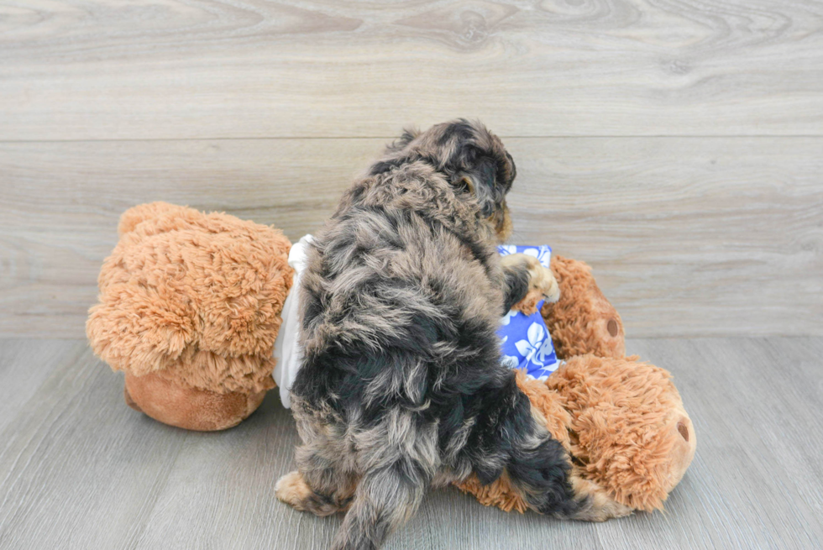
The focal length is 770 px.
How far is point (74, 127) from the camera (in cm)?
66.2
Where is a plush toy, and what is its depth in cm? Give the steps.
Location: (233, 324)
Endpoints: (103, 290), (691, 425)
Size in the image = sqrt((691 - 103)^2 + (425 - 290)^2) = 603 px
Actual size ≈ 44.0 cm
Depth = focal length * actual size / size in the image = 770 * 44.0 / 603 = 56.2 cm
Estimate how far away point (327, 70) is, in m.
0.645
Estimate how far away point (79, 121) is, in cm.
66.0
